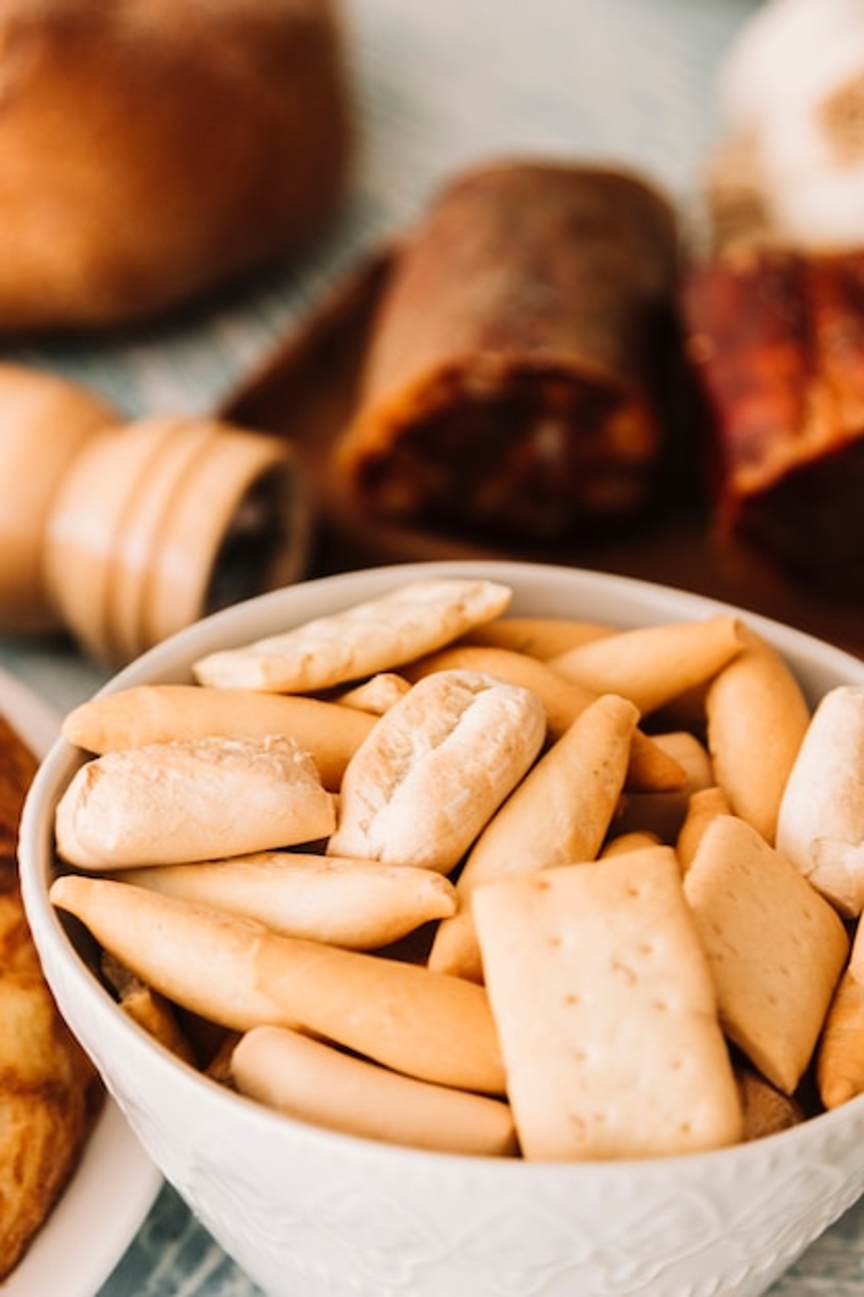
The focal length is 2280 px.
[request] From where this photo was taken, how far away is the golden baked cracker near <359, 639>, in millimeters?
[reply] It's 382mm away.
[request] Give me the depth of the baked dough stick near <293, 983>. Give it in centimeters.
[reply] Maybe 33.4cm.
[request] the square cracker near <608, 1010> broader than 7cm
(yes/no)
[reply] No
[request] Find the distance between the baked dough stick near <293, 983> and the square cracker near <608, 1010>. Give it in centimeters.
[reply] 4.7cm
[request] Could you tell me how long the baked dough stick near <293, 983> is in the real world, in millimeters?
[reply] That's around 70mm.
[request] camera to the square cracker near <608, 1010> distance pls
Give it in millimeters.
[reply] Roughly 319mm.
